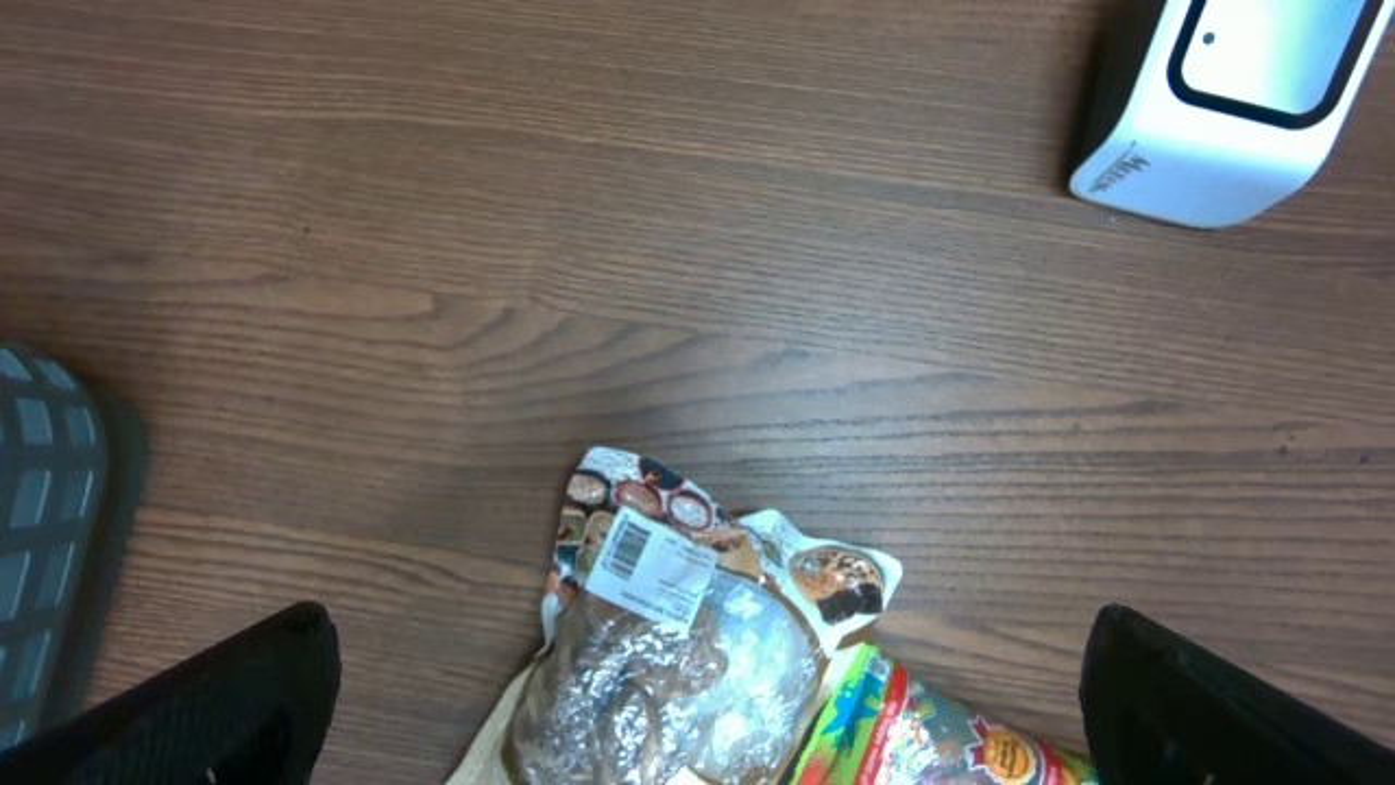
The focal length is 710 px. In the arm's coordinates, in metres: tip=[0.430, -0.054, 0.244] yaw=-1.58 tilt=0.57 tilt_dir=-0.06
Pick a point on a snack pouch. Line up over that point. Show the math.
Snack pouch: at (709, 609)
Where the gripper would land: (683, 525)
Error right in the picture: about 0.011 m
Error up in the picture: about -0.036 m
Picture right, in the arm's axes = (cos(yaw), sin(yaw)) = (cos(-1.58), sin(-1.58)) = (-0.009, -1.000)
Picture up, in the arm's axes = (-sin(yaw), cos(yaw)) = (1.000, -0.009)
Move = error right * picture right + error up * picture up = 0.011 * (-0.009, -1.000) + (-0.036) * (1.000, -0.009) = (-0.036, -0.011) m
Goal = tip + move = (0.430, -0.054) + (-0.036, -0.011) = (0.394, -0.065) m
Length of the move = sqrt((-0.036)^2 + (-0.011)^2) = 0.038 m
Already lined up (within 0.02 m)? 0.038 >= 0.02, so no
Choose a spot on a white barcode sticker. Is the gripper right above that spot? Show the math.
White barcode sticker: at (650, 574)
Where the gripper would land: (683, 525)
Error right in the picture: about -0.015 m
Error up in the picture: about -0.021 m
Picture right, in the arm's axes = (cos(yaw), sin(yaw)) = (cos(-1.58), sin(-1.58)) = (-0.009, -1.000)
Picture up, in the arm's axes = (-sin(yaw), cos(yaw)) = (1.000, -0.009)
Move = error right * picture right + error up * picture up = -0.015 * (-0.009, -1.000) + (-0.021) * (1.000, -0.009) = (-0.021, 0.015) m
Goal = tip + move = (0.430, -0.054) + (-0.021, 0.015) = (0.409, -0.039) m
Length of the move = sqrt((-0.021)^2 + 0.015^2) = 0.026 m
Lined up (within 0.02 m)? 0.026 >= 0.02, so no
